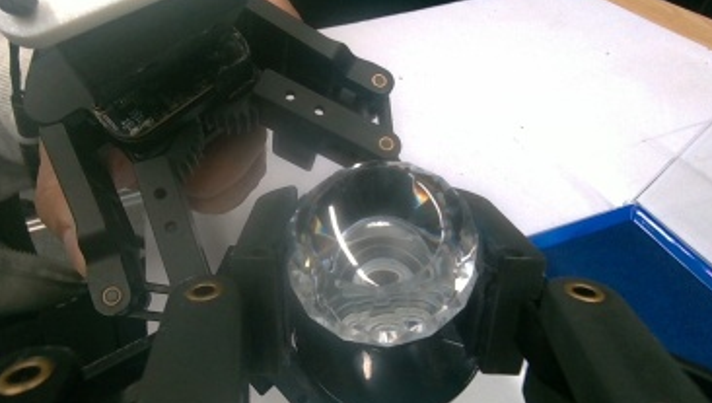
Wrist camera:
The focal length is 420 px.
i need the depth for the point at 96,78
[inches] 4.0
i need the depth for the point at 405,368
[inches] 3.1
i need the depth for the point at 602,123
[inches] 12.8
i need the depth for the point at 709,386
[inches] 2.5
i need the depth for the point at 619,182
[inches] 11.1
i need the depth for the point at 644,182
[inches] 11.1
